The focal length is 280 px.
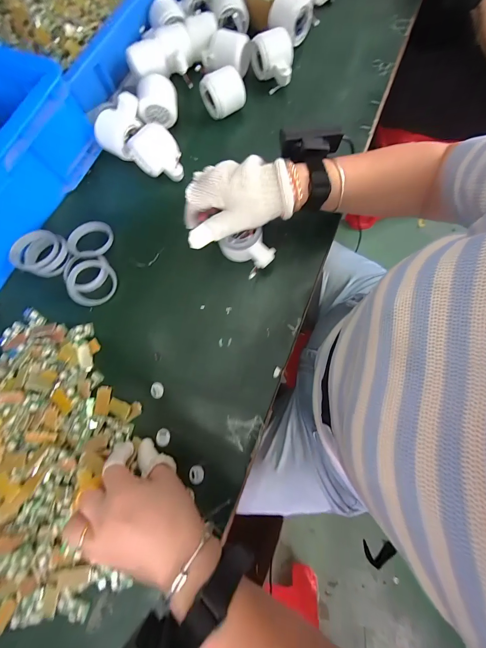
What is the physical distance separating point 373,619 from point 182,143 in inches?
55.37

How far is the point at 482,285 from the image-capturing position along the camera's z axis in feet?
0.627

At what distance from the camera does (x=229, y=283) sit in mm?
377

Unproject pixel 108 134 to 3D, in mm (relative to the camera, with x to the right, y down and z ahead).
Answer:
(-206, -297, 394)

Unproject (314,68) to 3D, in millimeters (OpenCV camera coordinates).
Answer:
(128, -460, 428)

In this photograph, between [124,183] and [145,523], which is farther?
[124,183]

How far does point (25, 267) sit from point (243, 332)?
1.010 feet

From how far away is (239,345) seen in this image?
0.366 metres

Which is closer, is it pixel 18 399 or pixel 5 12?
pixel 18 399

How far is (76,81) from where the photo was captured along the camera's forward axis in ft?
1.214

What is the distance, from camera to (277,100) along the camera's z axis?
16.72 inches

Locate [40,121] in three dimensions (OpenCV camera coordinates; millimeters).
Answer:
(-253, -260, 323)

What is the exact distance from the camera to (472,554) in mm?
178

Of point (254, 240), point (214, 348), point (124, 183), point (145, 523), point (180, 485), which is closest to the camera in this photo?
point (145, 523)

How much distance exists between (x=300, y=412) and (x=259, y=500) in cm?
15.6

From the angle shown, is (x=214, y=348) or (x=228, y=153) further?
(x=228, y=153)

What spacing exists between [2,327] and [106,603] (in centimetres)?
35.2

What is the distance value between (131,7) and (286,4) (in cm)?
25.3

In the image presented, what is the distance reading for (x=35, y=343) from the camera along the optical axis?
37.6 centimetres

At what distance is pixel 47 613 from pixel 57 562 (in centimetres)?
4.9

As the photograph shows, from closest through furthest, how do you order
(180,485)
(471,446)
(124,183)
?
(471,446), (180,485), (124,183)

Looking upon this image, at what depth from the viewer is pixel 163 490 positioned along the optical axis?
11.45 inches

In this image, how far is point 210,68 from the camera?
417 millimetres
